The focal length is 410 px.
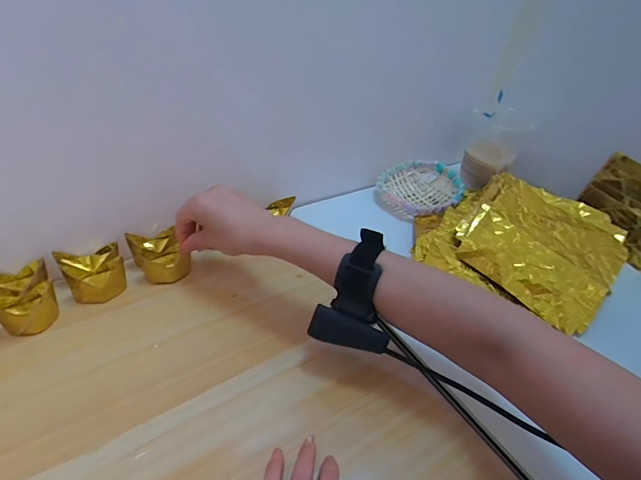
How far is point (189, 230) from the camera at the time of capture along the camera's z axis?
1.432ft

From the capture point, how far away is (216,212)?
1.271 ft

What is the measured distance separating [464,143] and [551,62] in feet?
0.61

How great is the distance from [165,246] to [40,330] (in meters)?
0.14

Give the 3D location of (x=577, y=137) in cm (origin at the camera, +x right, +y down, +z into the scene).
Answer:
(36.9, -14.8, 58.8)

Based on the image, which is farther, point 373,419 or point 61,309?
point 61,309

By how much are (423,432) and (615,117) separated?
1.391ft

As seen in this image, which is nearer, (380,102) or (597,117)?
(597,117)

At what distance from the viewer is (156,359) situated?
1.264ft

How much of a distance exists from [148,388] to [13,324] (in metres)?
0.14

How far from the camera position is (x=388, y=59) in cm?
65.6

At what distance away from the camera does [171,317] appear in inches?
16.51

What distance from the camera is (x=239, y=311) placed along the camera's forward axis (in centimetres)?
43.5

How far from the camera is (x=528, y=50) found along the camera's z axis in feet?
1.59

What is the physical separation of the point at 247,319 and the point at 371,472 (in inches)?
7.33

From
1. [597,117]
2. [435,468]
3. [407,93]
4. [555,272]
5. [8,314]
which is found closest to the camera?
[435,468]

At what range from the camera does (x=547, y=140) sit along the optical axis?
0.65 meters

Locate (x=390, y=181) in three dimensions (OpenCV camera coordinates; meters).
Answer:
(0.110, -0.092, 0.641)

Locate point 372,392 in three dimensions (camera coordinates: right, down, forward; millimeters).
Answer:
(47, 139, 373)

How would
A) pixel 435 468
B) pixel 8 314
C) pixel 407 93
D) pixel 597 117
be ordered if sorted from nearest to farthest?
1. pixel 435 468
2. pixel 8 314
3. pixel 597 117
4. pixel 407 93

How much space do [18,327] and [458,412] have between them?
1.351 feet

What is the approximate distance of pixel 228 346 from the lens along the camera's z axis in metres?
0.40
